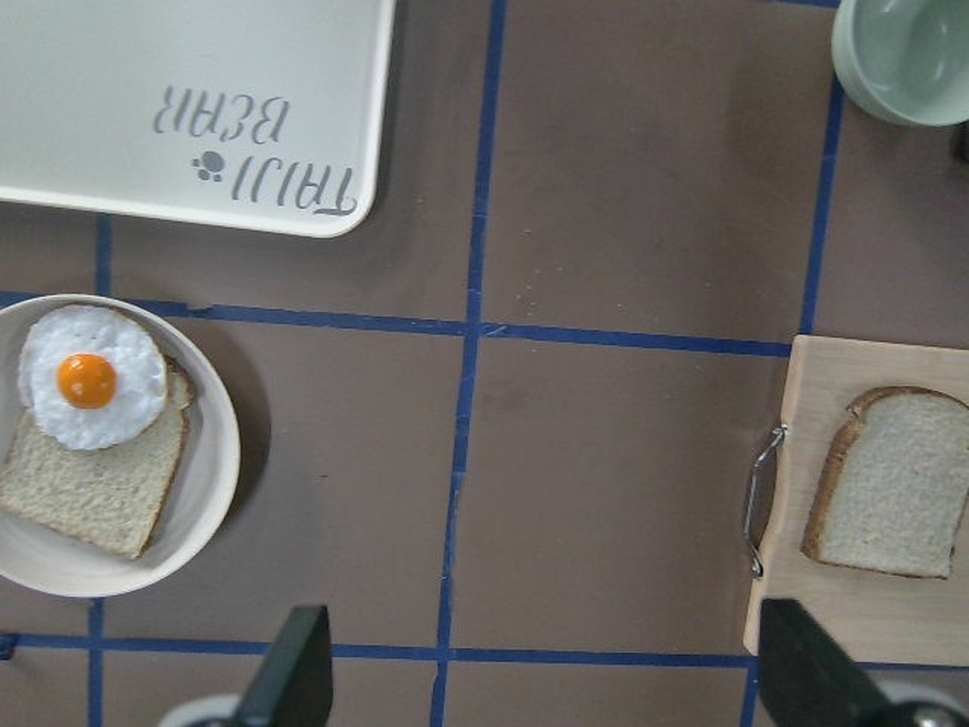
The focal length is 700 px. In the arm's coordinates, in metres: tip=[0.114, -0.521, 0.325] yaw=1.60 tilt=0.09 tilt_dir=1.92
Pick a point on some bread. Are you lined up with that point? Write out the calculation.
Bread: pixel (889, 500)
Spot straight below the gripper: (466, 408)
Error right in the image: about 0.294 m
Error up in the image: about -0.072 m
Image right, in the arm's axes = (cos(yaw), sin(yaw)) = (cos(1.60), sin(1.60)) = (-0.029, 1.000)
Image up, in the arm's axes = (-sin(yaw), cos(yaw)) = (-1.000, -0.029)
Move = error right * image right + error up * image up = 0.294 * (-0.029, 1.000) + (-0.072) * (-1.000, -0.029) = (0.063, 0.296) m
Goal = tip + move = (0.114, -0.521) + (0.063, 0.296) = (0.177, -0.225) m
Distance to move = sqrt(0.063^2 + 0.296^2) = 0.303 m
Lined up (within 0.02 m)? 0.303 >= 0.02, so no
